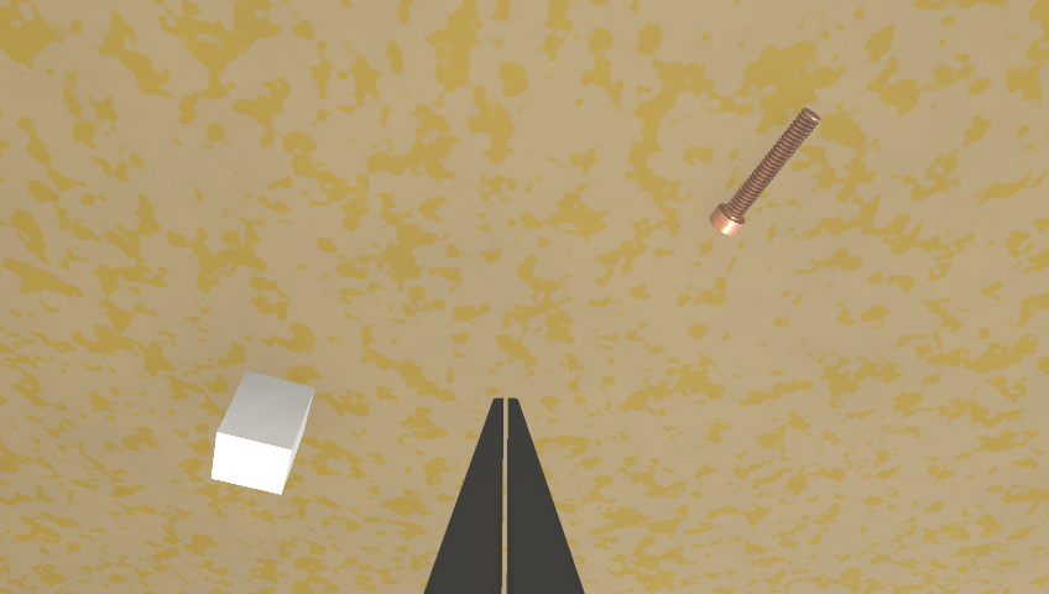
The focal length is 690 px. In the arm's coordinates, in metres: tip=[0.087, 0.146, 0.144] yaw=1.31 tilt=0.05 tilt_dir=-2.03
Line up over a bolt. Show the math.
Bolt: pixel (763, 173)
Going straight down, the gripper lands at: (520, 215)
Offset right in the picture ≈ 0.069 m
Offset up in the picture ≈ 0.021 m
Picture right, in the arm's axes = (cos(yaw), sin(yaw)) = (cos(1.31), sin(1.31)) = (0.258, 0.966)
Picture up, in the arm's axes = (-sin(yaw), cos(yaw)) = (-0.966, 0.258)
Move = offset right * picture right + offset up * picture up = 0.069 * (0.258, 0.966) + 0.021 * (-0.966, 0.258) = (-0.002, 0.072) m
Target = tip + move = (0.087, 0.146) + (-0.002, 0.072) = (0.085, 0.218) m
Length of the move = sqrt((-0.002)^2 + 0.072^2) = 0.072 m
Lined up to begin with (within 0.02 m)? 0.072 >= 0.02, so no
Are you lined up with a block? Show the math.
Block: pixel (261, 432)
Going straight down, the gripper lands at: (520, 215)
Offset right in the picture ≈ -0.089 m
Offset up in the picture ≈ -0.078 m
Picture right, in the arm's axes = (cos(yaw), sin(yaw)) = (cos(1.31), sin(1.31)) = (0.258, 0.966)
Picture up, in the arm's axes = (-sin(yaw), cos(yaw)) = (-0.966, 0.258)
Move = offset right * picture right + offset up * picture up = -0.089 * (0.258, 0.966) + (-0.078) * (-0.966, 0.258) = (0.052, -0.106) m
Target = tip + move = (0.087, 0.146) + (0.052, -0.106) = (0.139, 0.040) m
Length of the move = sqrt(0.052^2 + (-0.106)^2) = 0.118 m
Lined up (within 0.02 m)? 0.118 >= 0.02, so no
